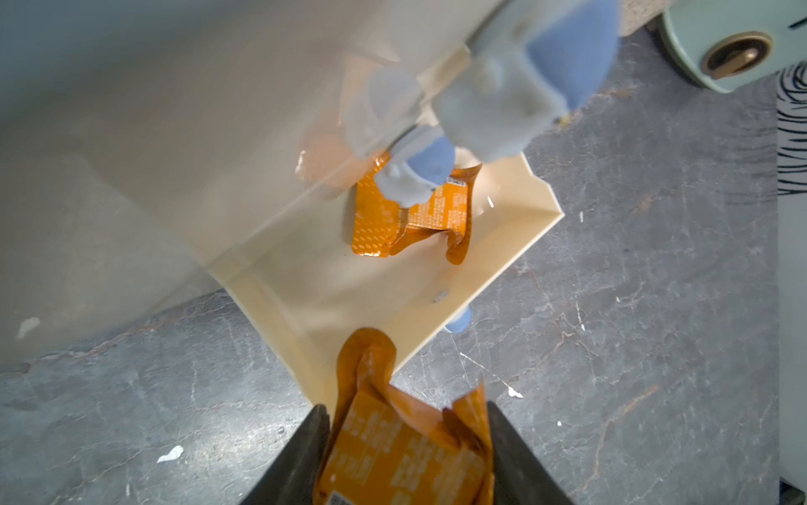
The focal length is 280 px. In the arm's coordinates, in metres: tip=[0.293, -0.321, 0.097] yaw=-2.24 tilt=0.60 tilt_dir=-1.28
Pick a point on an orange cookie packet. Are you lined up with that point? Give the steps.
Orange cookie packet: pixel (394, 455)
Where the gripper would land if it went straight down: (401, 414)
Gap right in the image: about -0.010 m
Gap up in the image: about 0.002 m
Image right, in the arm's axes = (cos(yaw), sin(yaw)) = (cos(-2.24), sin(-2.24)) = (-0.620, -0.784)
Image up, in the arm's axes = (-sin(yaw), cos(yaw)) = (0.784, -0.620)
Move = gap right * image right + gap up * image up = -0.010 * (-0.620, -0.784) + 0.002 * (0.784, -0.620) = (0.008, 0.007) m
Goal = tip + move = (0.293, -0.321) + (0.008, 0.007) = (0.301, -0.314) m
Length of the move = sqrt(0.008^2 + 0.007^2) = 0.011 m
Lined up (within 0.02 m)? 0.011 < 0.02, so yes
